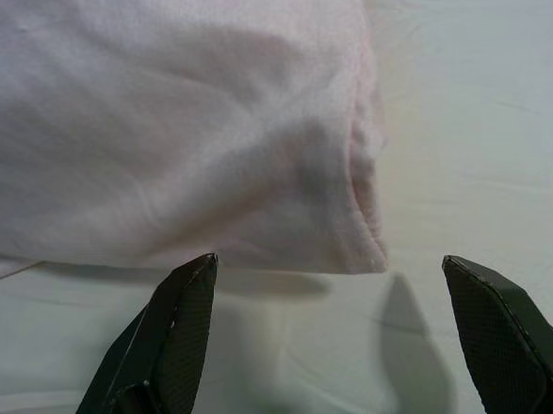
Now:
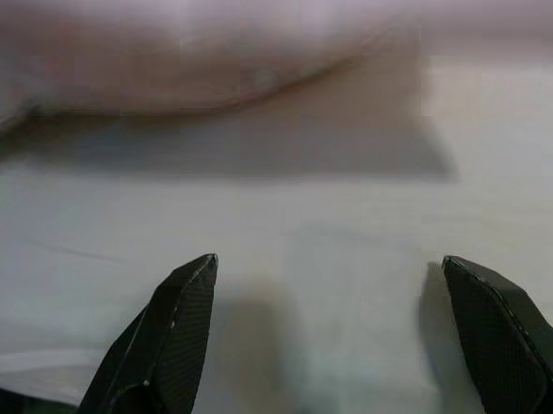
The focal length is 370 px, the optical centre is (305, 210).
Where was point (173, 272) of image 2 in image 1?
on the gripper
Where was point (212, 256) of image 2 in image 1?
on the gripper
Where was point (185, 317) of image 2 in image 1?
on the gripper
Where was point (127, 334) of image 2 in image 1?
on the gripper
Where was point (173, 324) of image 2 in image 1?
on the gripper
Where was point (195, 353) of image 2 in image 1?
on the gripper
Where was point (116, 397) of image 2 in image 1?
on the gripper
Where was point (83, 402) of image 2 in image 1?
on the gripper
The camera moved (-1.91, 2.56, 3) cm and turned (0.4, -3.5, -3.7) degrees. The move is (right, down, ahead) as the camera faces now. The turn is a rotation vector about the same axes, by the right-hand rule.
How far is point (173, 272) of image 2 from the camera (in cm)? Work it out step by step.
Same point in image 1: it moves with the camera, so can't triangulate
Depth by eye ≈ 9.5 cm
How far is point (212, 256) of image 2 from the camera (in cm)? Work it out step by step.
Same point in image 1: it moves with the camera, so can't triangulate
Depth by eye ≈ 10.2 cm
